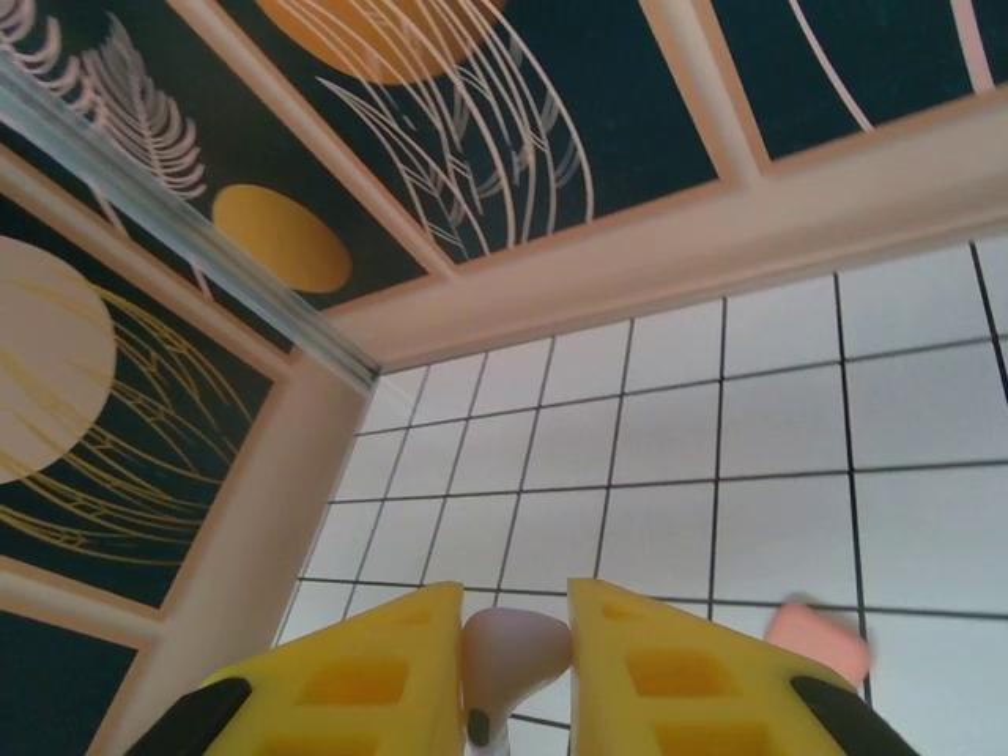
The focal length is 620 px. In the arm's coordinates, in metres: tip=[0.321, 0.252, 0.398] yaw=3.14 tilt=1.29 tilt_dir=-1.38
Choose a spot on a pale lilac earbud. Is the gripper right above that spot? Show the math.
Pale lilac earbud: at (507, 649)
Going straight down, the gripper lands at: (517, 614)
Gap right in the picture: about 0.000 m
Gap up in the picture: about -0.006 m
Picture right, in the arm's axes = (cos(yaw), sin(yaw)) = (cos(3.14), sin(3.14)) = (-1.000, 0.002)
Picture up, in the arm's axes = (-sin(yaw), cos(yaw)) = (-0.002, -1.000)
Move = gap right * picture right + gap up * picture up = 0.000 * (-1.000, 0.002) + (-0.006) * (-0.002, -1.000) = (0.000, 0.006) m
New position = tip + move = (0.321, 0.252) + (0.000, 0.006) = (0.321, 0.258) m
Length of the move = sqrt(0.000^2 + 0.006^2) = 0.006 m
Lined up (within 0.02 m)? 0.006 < 0.02, so yes
